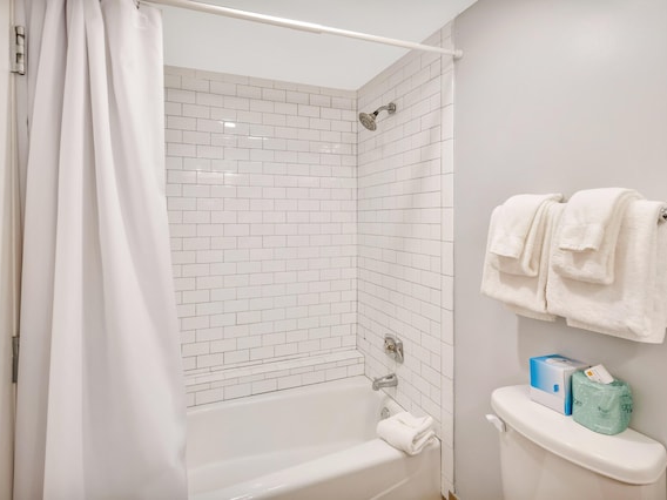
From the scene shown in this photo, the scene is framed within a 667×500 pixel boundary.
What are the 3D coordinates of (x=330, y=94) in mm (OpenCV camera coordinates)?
(-20, -1043, 2456)

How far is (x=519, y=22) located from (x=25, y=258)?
1779 mm

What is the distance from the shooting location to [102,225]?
3.47 ft

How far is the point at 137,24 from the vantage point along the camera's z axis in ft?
3.81

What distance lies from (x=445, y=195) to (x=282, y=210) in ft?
3.54

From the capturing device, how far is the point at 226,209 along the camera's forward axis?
7.38 feet

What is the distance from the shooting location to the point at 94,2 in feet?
3.54

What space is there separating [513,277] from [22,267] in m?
1.48

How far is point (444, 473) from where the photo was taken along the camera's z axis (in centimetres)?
176

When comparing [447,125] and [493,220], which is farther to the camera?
[447,125]

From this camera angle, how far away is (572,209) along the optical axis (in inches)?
39.8

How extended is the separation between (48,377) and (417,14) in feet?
6.21

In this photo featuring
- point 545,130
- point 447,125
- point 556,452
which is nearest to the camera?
point 556,452

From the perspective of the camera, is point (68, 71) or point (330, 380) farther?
point (330, 380)

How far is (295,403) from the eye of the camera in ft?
7.43

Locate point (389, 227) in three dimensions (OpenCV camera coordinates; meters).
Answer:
(0.33, -0.13, 2.18)

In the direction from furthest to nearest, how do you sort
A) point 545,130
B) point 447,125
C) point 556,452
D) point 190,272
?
point 190,272 → point 447,125 → point 545,130 → point 556,452

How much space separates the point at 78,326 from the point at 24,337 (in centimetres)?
14

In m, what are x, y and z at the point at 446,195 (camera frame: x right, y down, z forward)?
(0.53, -0.25, 1.72)

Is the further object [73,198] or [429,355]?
[429,355]

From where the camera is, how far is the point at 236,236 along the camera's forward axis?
2282 mm

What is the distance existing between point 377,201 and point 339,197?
1.06 ft

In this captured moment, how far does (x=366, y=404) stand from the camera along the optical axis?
234cm
